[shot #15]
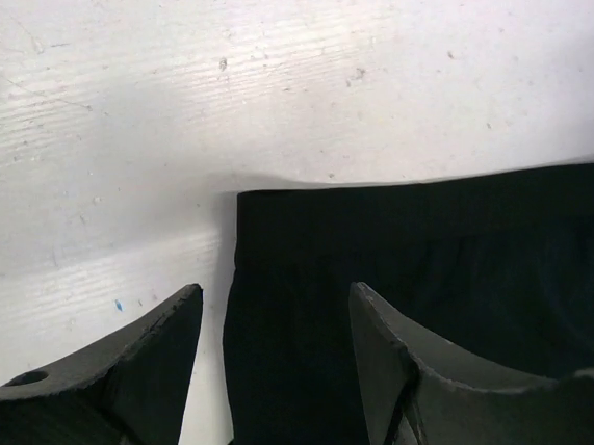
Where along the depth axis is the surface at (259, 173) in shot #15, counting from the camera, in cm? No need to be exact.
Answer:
22 centimeters
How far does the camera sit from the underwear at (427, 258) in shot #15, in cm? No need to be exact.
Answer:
26 centimeters
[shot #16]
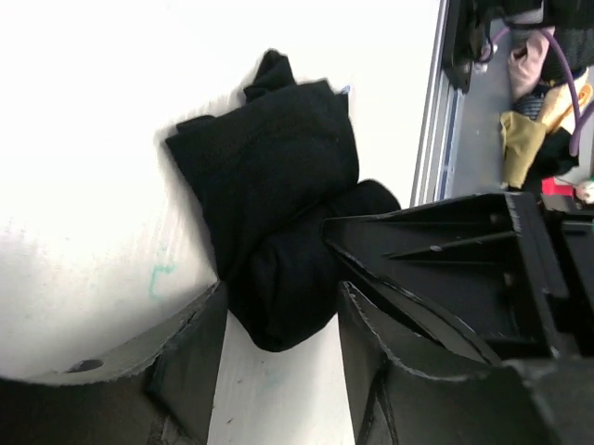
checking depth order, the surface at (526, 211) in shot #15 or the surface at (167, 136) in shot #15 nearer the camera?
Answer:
the surface at (167, 136) in shot #15
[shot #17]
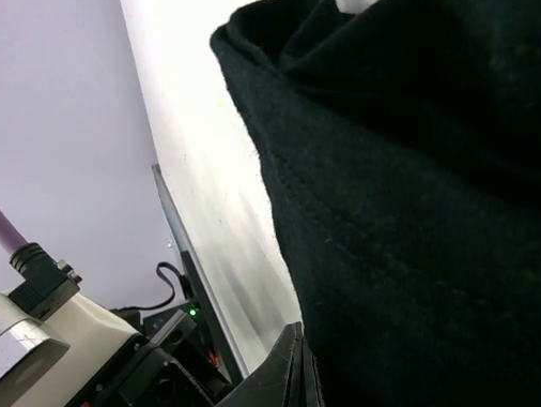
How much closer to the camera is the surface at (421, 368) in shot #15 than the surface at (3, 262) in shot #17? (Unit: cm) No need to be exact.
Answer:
61 centimeters
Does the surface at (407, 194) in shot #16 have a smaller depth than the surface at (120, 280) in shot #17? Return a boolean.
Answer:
true
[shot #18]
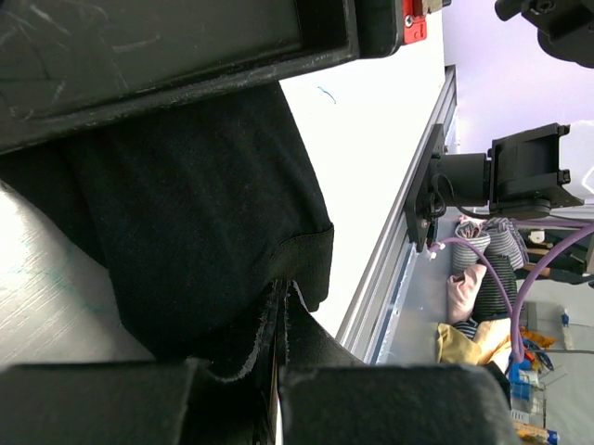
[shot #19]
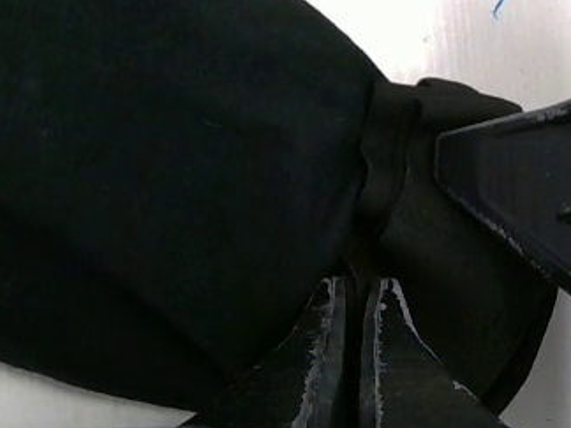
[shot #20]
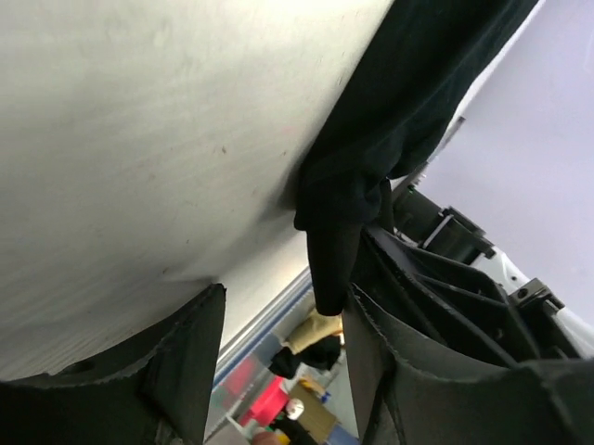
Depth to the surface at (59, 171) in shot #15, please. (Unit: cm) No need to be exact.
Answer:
19 centimeters
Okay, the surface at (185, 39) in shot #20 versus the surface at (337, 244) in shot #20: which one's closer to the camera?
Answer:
the surface at (185, 39) in shot #20
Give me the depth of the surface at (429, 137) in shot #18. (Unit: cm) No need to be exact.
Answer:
47 centimeters
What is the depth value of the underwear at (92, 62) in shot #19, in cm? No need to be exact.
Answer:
13 centimeters
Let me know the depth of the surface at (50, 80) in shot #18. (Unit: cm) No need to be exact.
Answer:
8 centimeters
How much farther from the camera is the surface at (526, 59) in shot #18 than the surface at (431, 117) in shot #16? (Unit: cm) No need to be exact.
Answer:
23 centimeters
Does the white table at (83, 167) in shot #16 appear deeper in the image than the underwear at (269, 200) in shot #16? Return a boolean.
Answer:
false
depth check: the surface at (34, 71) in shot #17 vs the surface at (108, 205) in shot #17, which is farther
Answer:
the surface at (108, 205) in shot #17
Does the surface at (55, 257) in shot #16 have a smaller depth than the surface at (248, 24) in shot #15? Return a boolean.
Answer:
true
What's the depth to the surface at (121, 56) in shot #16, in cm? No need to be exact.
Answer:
12 centimeters
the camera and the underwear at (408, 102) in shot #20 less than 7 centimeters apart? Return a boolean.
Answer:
false
